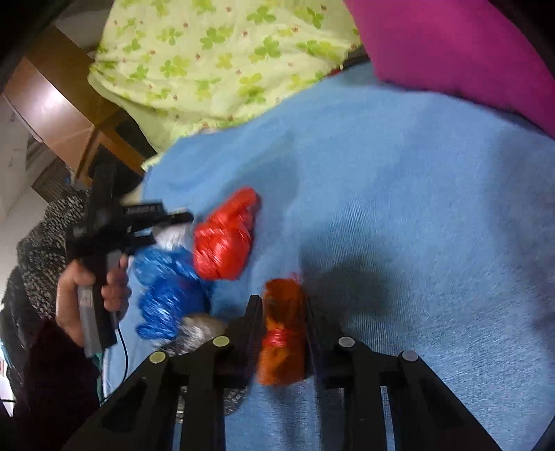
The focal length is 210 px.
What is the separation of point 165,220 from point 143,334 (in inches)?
5.12

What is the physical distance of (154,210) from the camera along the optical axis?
0.202 m

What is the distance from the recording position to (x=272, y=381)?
0.109 m

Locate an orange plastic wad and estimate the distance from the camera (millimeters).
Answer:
[282, 333], 117 millimeters

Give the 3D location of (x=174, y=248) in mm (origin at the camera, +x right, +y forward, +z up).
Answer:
(-120, 220, -4)

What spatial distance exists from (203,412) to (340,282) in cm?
11.6

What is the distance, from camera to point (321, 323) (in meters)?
0.089

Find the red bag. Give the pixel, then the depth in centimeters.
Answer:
(223, 239), 18.1 centimeters

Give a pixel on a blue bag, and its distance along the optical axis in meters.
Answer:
[167, 295], 0.164 meters

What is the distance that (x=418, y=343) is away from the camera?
92mm

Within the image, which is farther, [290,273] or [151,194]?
[151,194]

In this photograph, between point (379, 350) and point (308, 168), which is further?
point (308, 168)

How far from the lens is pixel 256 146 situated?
0.347 m

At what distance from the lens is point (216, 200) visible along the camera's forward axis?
12.60 inches

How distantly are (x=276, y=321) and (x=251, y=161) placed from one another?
0.276 meters

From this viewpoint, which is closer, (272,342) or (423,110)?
(272,342)

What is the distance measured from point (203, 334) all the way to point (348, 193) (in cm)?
15.7

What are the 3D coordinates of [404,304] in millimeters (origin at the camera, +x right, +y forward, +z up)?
(73, 108, -35)

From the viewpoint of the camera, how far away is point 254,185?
27.2 centimetres

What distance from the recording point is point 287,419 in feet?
0.342

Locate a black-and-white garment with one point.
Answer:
[38, 243]

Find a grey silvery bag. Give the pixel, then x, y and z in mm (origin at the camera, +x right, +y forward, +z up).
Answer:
[198, 333], at (-52, 121, -56)
